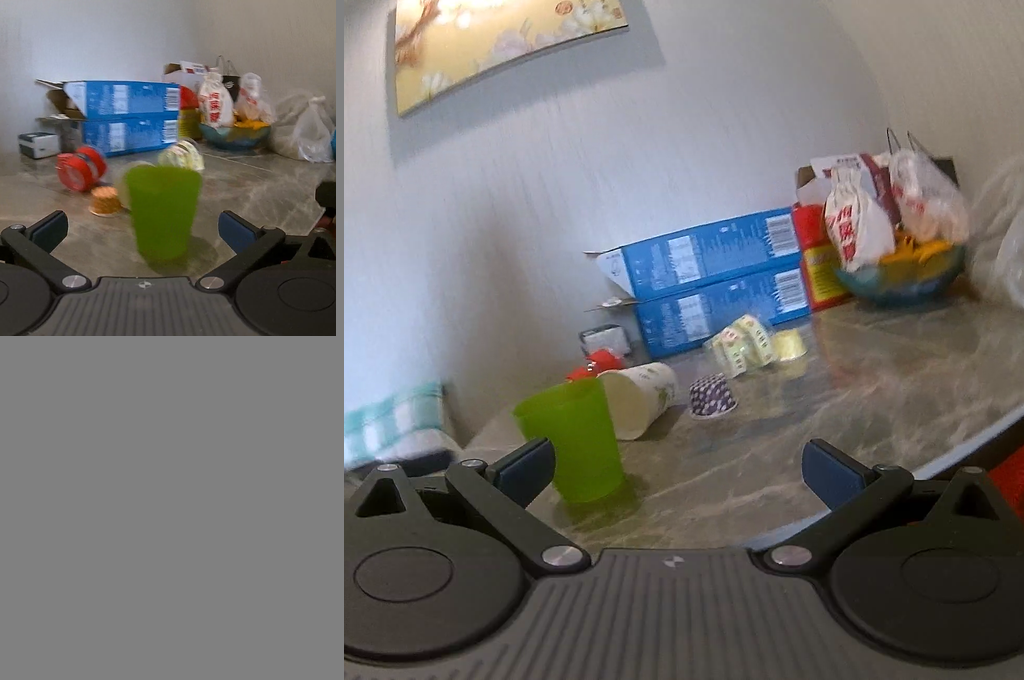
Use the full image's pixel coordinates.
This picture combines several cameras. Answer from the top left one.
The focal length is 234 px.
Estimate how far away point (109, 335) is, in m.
0.039
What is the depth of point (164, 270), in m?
0.204
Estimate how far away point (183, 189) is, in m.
0.197
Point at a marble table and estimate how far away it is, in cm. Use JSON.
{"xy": [252, 187], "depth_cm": 38.8}
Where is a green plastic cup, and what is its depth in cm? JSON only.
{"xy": [163, 212], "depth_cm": 19.7}
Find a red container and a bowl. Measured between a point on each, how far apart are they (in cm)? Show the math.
Red container: pixel (82, 169), depth: about 37.6 cm
Bowl: pixel (235, 133), depth: about 61.9 cm
Difference in the image plane: about 37.0 cm
Depth difference = 61.9 - 37.6 = 24.3 cm
Distance = sqrt(difference in the image plane^2 + depth difference^2) = sqrt(37.0^2 + 24.3^2) = 44.3 cm
